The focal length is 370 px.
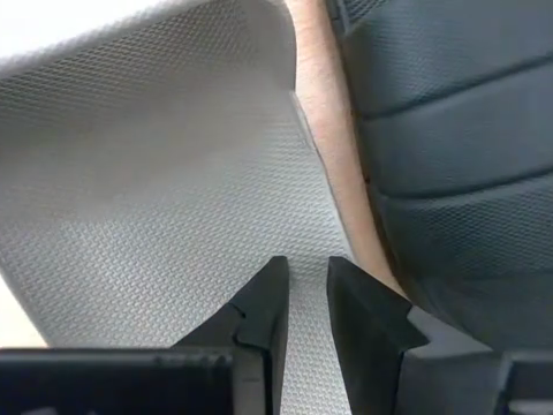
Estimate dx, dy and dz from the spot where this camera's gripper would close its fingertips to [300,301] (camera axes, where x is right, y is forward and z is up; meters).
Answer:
(-0.004, 0.009, -0.010)

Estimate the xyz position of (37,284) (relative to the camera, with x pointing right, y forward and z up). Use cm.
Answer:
(-8.2, 12.7, -2.6)

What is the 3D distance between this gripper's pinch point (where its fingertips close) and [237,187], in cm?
4.1

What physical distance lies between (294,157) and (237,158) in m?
0.02

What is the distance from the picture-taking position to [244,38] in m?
0.12

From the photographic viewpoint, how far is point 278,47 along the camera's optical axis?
125 mm

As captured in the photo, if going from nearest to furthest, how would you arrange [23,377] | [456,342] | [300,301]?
[23,377] < [456,342] < [300,301]

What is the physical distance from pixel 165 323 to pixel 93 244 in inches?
1.43

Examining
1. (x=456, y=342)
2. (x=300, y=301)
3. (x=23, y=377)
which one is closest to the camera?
(x=23, y=377)

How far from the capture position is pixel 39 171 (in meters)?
0.13

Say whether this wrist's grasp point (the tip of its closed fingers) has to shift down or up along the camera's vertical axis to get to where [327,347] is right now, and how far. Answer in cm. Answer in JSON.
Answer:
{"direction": "down", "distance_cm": 2.4}

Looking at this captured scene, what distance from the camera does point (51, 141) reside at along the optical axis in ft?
0.41

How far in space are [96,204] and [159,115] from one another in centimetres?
3.7

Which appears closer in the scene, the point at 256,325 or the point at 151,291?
the point at 256,325

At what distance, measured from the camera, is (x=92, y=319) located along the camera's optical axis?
0.13 metres

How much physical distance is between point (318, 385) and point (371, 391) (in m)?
0.05

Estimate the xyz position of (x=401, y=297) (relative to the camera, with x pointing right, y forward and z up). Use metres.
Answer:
(0.026, 0.077, -0.019)

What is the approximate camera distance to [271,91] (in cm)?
12.8

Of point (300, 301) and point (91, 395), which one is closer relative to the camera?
point (91, 395)

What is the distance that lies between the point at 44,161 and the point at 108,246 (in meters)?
0.04

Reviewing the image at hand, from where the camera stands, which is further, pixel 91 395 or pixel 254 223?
pixel 254 223

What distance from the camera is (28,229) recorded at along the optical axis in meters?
0.13

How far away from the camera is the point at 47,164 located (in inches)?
4.96

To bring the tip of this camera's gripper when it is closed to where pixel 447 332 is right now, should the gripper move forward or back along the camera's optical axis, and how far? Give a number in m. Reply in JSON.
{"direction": "back", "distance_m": 0.046}

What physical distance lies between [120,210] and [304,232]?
6.4 cm

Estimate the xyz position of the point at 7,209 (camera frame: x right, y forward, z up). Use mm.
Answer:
(-91, 126, -1)

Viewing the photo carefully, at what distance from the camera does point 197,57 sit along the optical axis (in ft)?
0.40
